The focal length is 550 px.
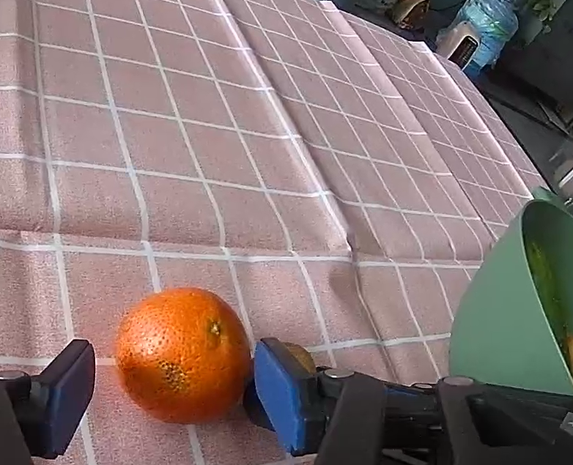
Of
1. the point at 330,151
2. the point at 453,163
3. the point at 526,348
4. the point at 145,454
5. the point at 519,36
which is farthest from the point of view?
the point at 519,36

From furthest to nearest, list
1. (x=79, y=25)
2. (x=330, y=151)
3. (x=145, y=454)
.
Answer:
(x=330, y=151), (x=79, y=25), (x=145, y=454)

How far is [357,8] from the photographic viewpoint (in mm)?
2073

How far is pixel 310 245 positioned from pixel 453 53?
2.096 metres

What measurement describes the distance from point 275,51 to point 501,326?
27.8 cm

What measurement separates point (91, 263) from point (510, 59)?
2883 mm

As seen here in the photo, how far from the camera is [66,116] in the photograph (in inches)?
9.50

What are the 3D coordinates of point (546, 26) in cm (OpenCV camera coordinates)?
(139.6, -102.7, 247.2)

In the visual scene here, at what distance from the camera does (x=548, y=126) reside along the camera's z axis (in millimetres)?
2961

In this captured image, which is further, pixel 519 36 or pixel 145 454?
pixel 519 36

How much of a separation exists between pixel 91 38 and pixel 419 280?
0.797 ft

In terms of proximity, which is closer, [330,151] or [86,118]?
[86,118]

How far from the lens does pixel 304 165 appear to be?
326 millimetres

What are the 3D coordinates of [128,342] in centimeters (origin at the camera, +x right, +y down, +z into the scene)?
(-4.9, 3.5, 16.5)

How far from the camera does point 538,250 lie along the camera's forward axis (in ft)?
0.973

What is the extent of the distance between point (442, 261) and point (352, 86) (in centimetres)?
18.0

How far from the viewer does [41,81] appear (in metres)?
0.246

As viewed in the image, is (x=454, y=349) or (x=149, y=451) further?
(x=454, y=349)

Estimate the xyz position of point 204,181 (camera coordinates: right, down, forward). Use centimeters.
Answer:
(-4.0, -2.5, 26.6)

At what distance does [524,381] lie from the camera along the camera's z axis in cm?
21.6

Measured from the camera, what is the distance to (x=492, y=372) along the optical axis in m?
0.235

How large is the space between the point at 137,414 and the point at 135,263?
0.209 feet

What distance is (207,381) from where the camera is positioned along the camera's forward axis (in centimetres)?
16.3
